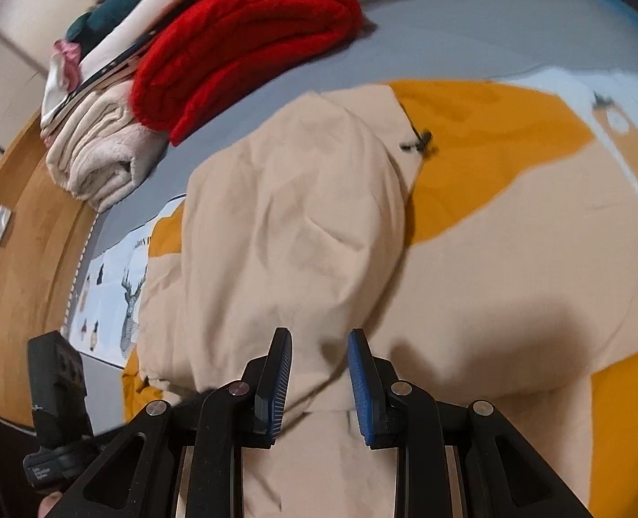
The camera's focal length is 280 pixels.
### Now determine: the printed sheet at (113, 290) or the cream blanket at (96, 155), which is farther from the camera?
The cream blanket

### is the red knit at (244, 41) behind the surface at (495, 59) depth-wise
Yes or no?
Yes

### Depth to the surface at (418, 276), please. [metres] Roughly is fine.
0.19 metres

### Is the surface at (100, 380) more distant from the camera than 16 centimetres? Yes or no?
Yes

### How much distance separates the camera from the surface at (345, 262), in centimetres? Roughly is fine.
18 centimetres

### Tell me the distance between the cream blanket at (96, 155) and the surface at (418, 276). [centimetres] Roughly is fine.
90 centimetres

